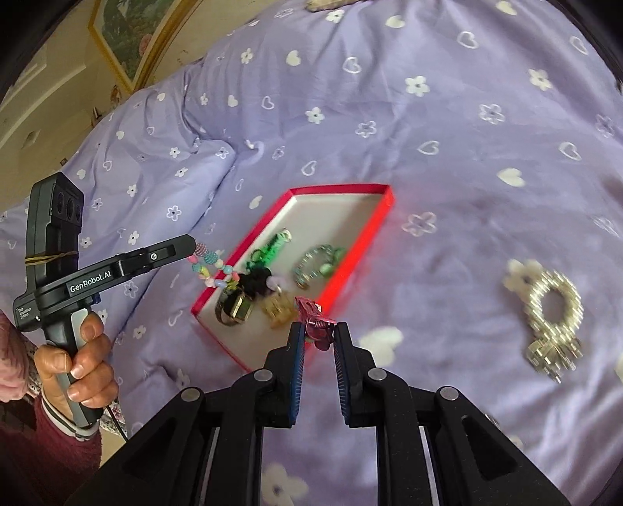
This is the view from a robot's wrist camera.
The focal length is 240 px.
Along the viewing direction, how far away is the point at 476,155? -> Approximately 25.6cm.
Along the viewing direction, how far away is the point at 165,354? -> Approximately 33.6cm.
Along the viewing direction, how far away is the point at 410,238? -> Approximately 25.8cm.
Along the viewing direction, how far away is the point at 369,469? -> Approximately 11.8cm.
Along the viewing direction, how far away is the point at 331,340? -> Approximately 12.6cm.
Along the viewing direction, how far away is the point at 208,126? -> Approximately 66.0cm.
